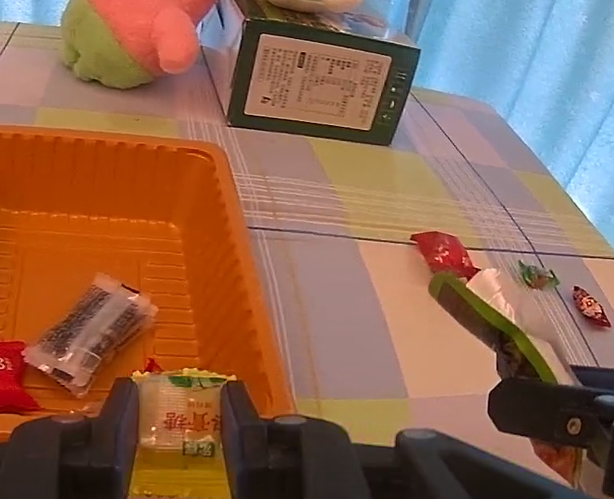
the dark wrapped bar located at (91, 332) depth estimate (mm): 343
farther target (the small yellow-green snack packet located at (181, 423), the surface at (20, 497)): small yellow-green snack packet located at (181, 423)
greater camera distance (the surface at (222, 33), the surface at (429, 331)): surface at (222, 33)
